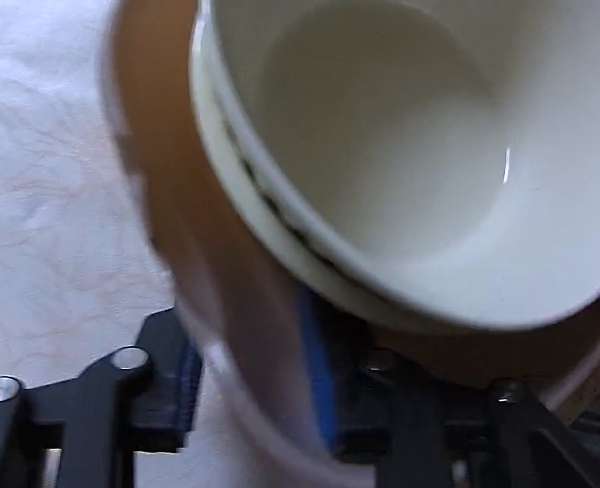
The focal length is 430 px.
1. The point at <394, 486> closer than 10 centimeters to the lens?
Yes.
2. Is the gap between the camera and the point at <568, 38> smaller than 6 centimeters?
No.
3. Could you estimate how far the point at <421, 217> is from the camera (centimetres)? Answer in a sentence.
I'd estimate 11.1 centimeters.
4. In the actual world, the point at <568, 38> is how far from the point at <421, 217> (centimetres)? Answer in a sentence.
I get 6.8 centimeters.
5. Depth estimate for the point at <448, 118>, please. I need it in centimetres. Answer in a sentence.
Its depth is about 11.5 centimeters.
